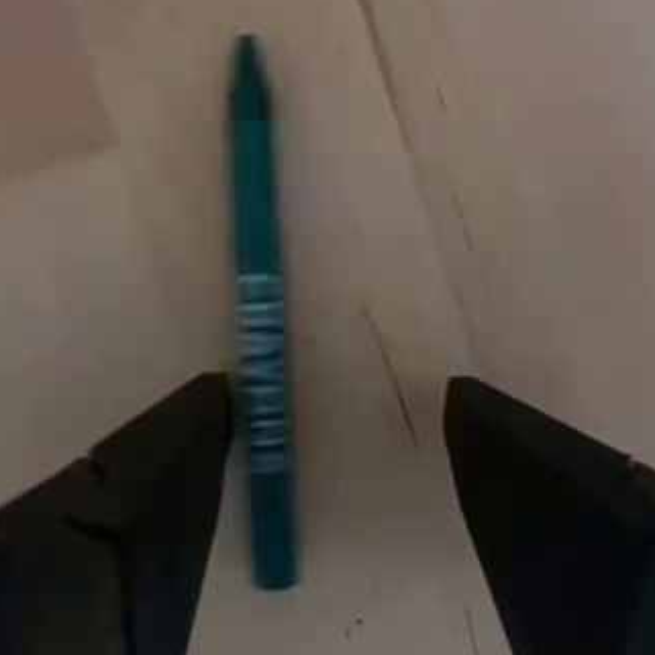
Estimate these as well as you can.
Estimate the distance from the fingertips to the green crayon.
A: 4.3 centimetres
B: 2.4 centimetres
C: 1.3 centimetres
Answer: B
